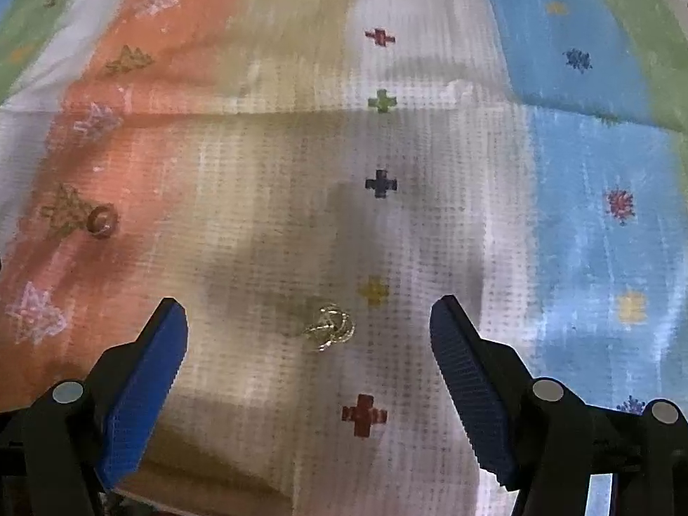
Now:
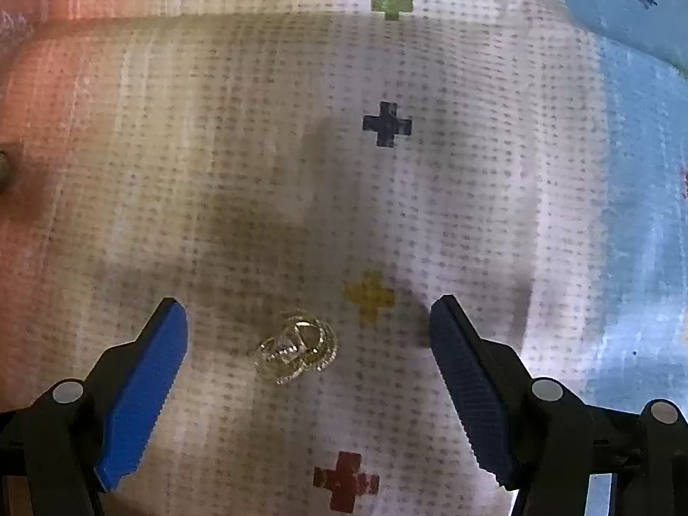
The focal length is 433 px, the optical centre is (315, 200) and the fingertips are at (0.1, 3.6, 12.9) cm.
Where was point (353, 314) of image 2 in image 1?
[364, 304]
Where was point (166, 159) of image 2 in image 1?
[236, 213]
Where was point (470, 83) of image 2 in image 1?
[436, 151]
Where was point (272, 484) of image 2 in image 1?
[313, 425]
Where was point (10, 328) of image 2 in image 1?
[119, 332]
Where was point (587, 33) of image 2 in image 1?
[520, 105]
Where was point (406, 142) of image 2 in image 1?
[393, 194]
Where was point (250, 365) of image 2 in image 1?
[297, 343]
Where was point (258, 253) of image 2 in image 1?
[301, 270]
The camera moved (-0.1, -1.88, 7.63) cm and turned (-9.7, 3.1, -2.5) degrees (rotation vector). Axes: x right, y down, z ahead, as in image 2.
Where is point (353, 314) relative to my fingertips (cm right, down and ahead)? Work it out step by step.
Same point in image 1: (364, 304)
Lens distortion: small
With the camera's turn undone = (364, 304) rotated by (9.7, -3.1, 2.5) degrees = (337, 230)
Shift in y = 230 − 314 = -84 px
Pixels from centre = 230 − 200 = 30 px
Depth = (focal length × move down − pixels from centre × move ahead) / shift = (433 × (-1.88) − 30 × 7.63) / (-84) = (-814.04 − 228.9) / (-84) = -1042.94 / (-84) = 12.4 cm
Right of the camera = (x − centre x) × depth / focal length = (353 − 315) × 12.4 / 433 = 1.1 cm
Down from the camera = (y − centre y) × depth / focal length = (314 − 200) × 12.4 / 433 = 3.3 cm
From the fingertips = (right, down, depth) − fingertips = (1.1, 3.3, 12.4) − (0.1, 3.6, 12.9) = (1.0, -0.3, -0.5) cm
Between the fingers? yes
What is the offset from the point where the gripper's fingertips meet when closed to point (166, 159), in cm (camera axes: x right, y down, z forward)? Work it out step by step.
Same point in image 1: (236, 213)
Lens distortion: too large to triangulate
Depth ≈ 14.3 cm
Right of the camera ≈ -5.1 cm
Down from the camera ≈ -1.4 cm
From the fingertips = (right, down, depth) − fingertips = (-5.1, -1.4, 14.3) − (0.1, 3.6, 12.9) = (-5.2, -5.0, 1.4) cm
Between the fingers? no
